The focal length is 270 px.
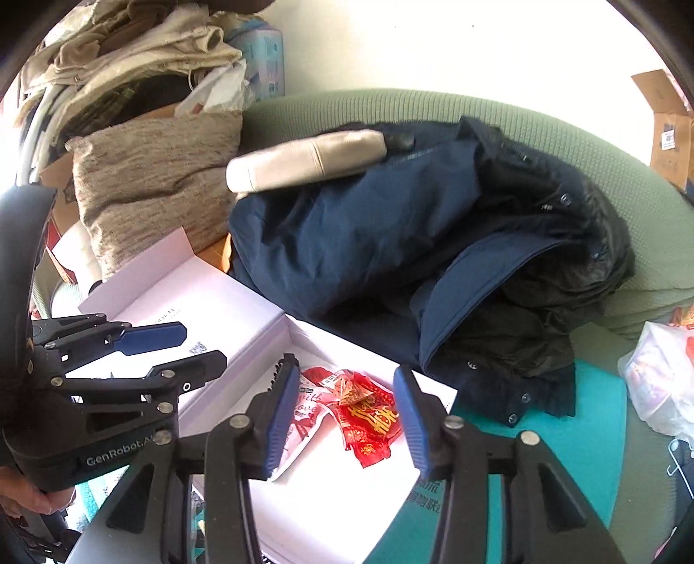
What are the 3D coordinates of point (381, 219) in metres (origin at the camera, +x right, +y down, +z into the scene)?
(0.031, -0.070, 0.224)

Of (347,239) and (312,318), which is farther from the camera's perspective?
(312,318)

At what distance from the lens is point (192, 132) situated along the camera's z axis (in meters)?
0.385

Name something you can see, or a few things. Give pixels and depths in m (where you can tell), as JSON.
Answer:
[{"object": "box", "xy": [434, 391]}, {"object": "red snack packets", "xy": [369, 417], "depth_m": 0.246}]

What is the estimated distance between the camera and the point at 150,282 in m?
0.346

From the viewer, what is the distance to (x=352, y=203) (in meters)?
0.241

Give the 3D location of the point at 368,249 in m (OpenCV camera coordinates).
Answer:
(0.020, -0.045, 0.234)

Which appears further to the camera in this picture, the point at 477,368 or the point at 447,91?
the point at 447,91

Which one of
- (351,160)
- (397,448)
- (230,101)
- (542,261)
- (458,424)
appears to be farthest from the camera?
(230,101)

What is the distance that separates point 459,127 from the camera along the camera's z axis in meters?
0.219

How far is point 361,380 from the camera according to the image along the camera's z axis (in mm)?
286

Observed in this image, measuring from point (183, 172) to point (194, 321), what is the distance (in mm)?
278

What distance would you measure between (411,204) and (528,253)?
0.352 feet

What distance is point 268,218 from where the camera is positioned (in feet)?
0.965

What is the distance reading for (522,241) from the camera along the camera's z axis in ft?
0.617

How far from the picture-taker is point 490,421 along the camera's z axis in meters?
0.258

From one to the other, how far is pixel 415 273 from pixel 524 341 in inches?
5.98

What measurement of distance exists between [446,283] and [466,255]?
32mm
